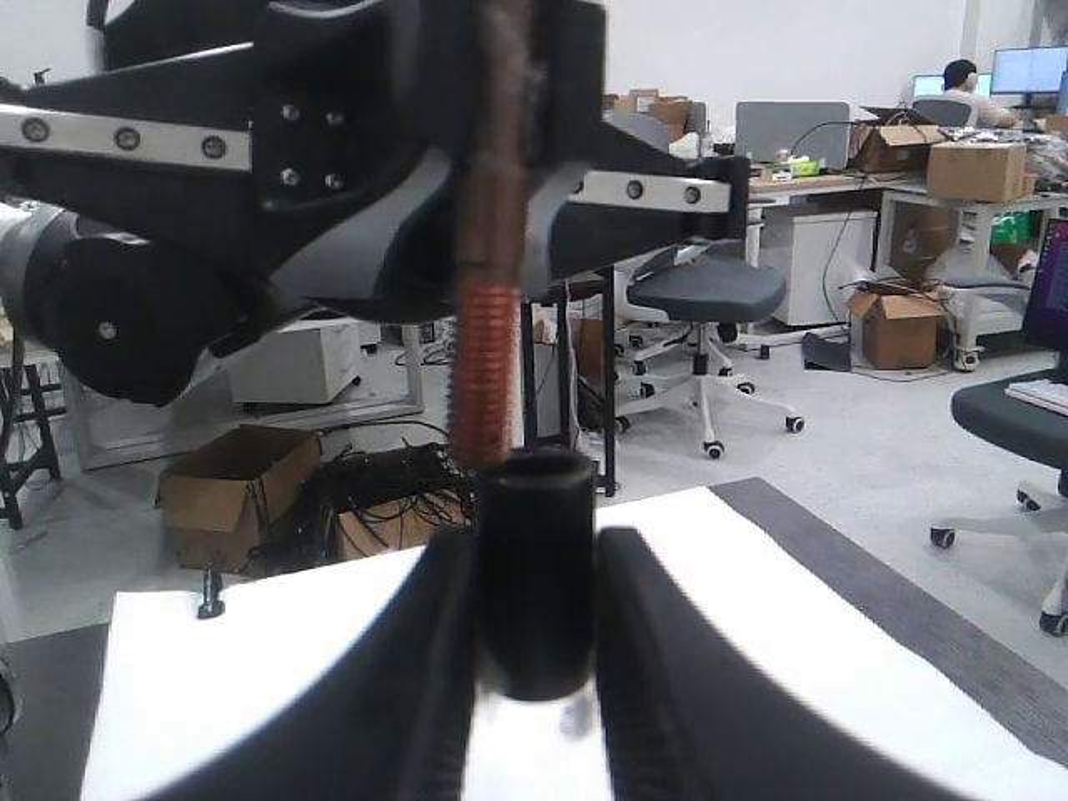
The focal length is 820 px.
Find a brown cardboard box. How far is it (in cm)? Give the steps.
Position in the image: (898, 321)
Edge pixels: (895, 369), (897, 294)
Size in pixels = √((897 - 895)² + (369 - 294)²) = 75 px
Physical size ≈ 29.6 cm
Depth = focal length · physical size / size in pixels = 820 · 29.6 / 75 = 323.6 cm
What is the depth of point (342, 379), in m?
3.154
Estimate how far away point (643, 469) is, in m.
2.537
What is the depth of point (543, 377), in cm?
252.7
